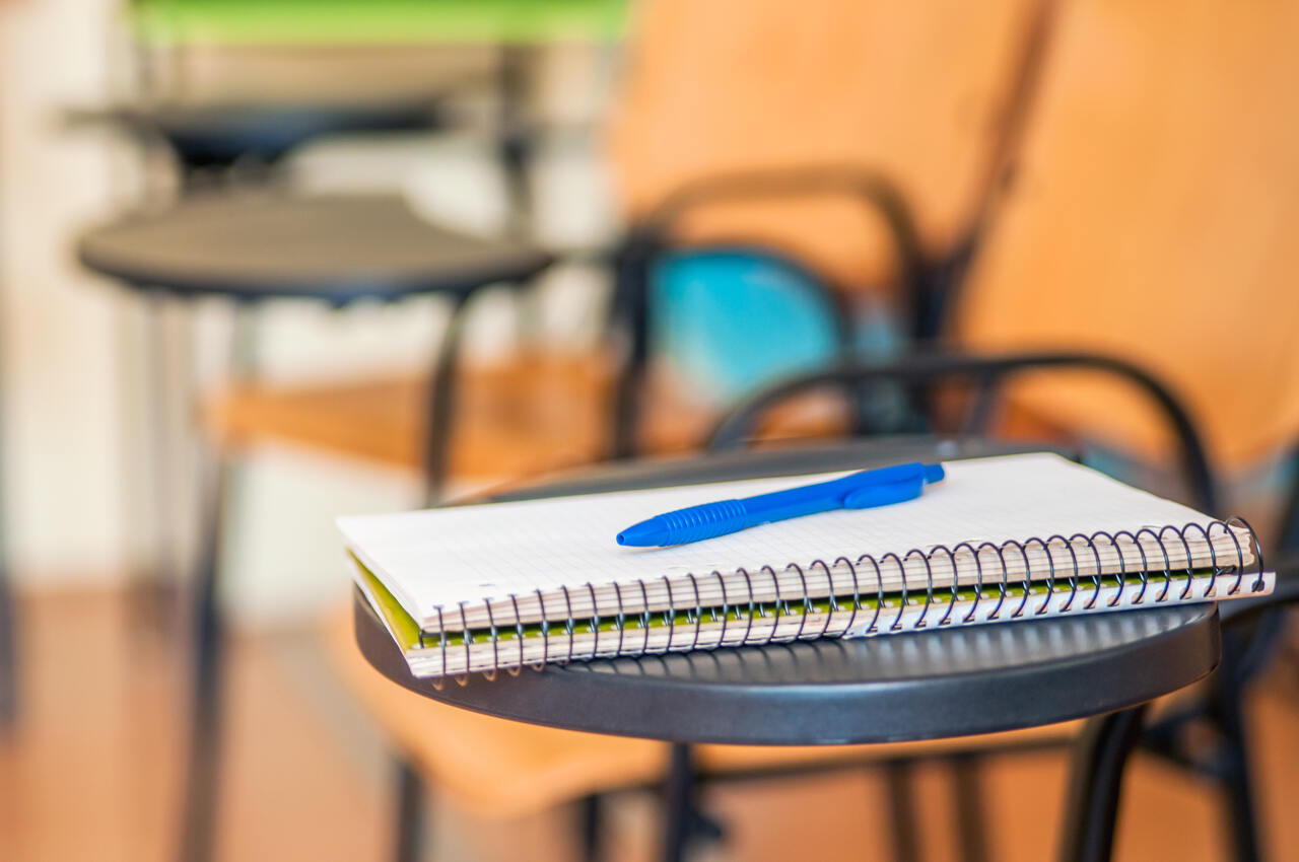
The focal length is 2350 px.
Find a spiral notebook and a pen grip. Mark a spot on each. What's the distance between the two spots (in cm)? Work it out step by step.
Spiral notebook: pixel (788, 564), depth ≈ 82.6 cm
Pen grip: pixel (704, 520), depth ≈ 86.9 cm
Offset in the image plane ≈ 3.1 cm
Depth offset = 86.9 - 82.6 = 4.3 cm
Total distance = √(offset in the image plane² + depth offset²) = √(3.1² + 4.3²) = 5.3 cm
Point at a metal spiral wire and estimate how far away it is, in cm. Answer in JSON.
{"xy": [861, 596], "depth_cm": 83.3}
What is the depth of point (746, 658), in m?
0.83
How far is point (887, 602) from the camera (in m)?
0.83
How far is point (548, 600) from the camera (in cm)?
80.4
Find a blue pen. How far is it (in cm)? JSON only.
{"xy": [784, 504], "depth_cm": 89.6}
